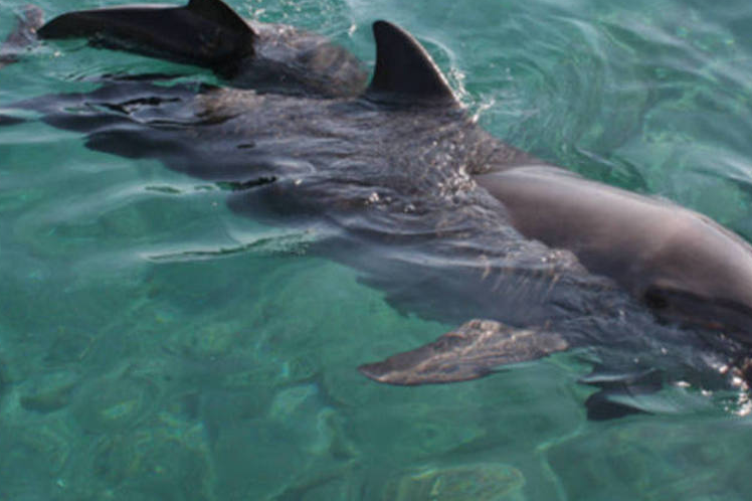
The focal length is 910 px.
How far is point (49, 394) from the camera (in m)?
5.39
